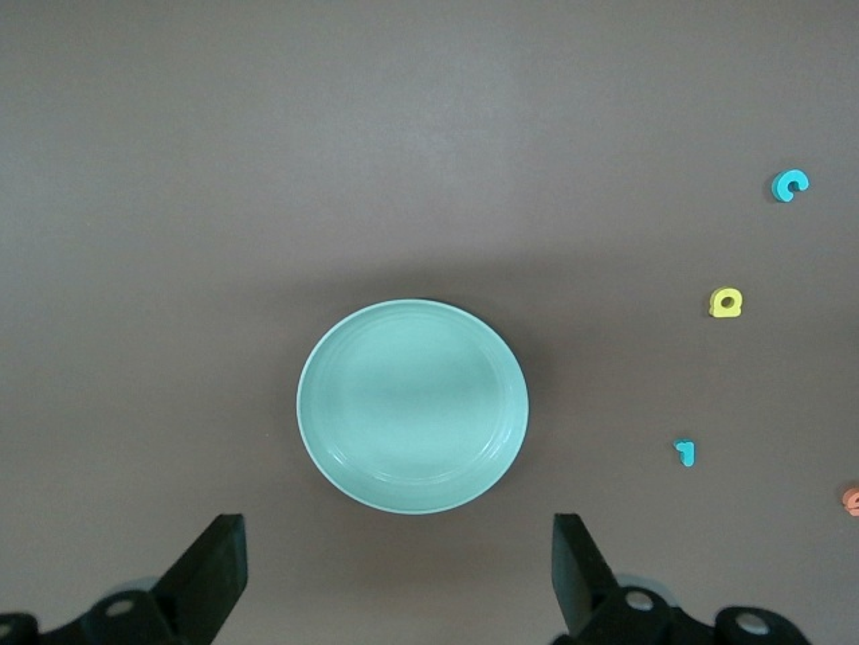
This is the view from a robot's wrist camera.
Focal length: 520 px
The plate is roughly 0.198 meters across.
